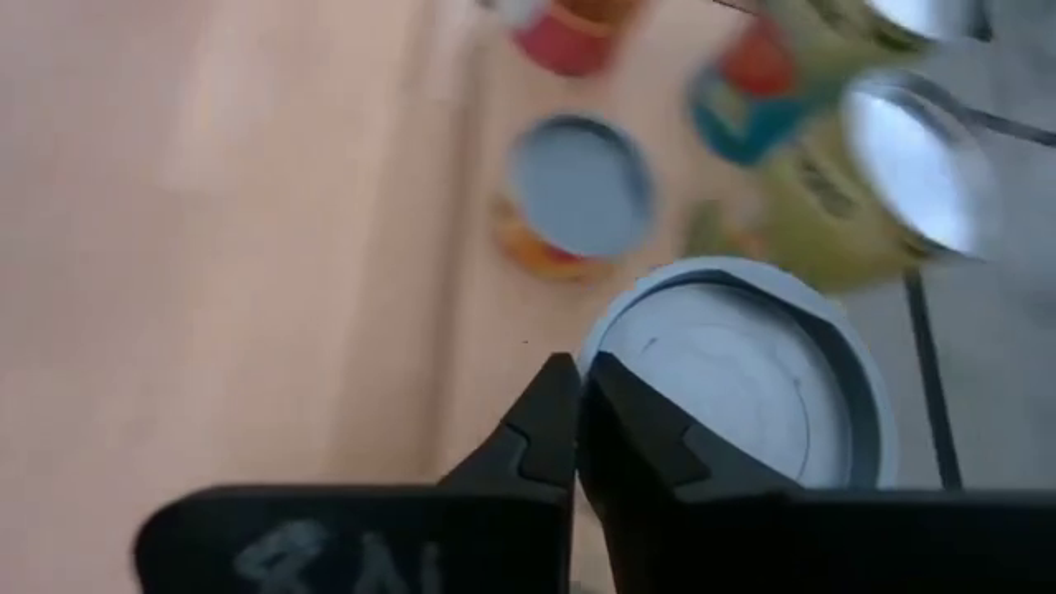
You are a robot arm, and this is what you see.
<question>Planning a pinch grasp on the can seen at (x=573, y=198): how wide is it (millimeters)? Return JSON.</question>
<answer>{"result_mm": 62}</answer>
<question>Guess how far the can seen at (x=573, y=198) is from the lens. Measure in millimeters. Return JSON.</question>
<answer>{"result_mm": 212}</answer>
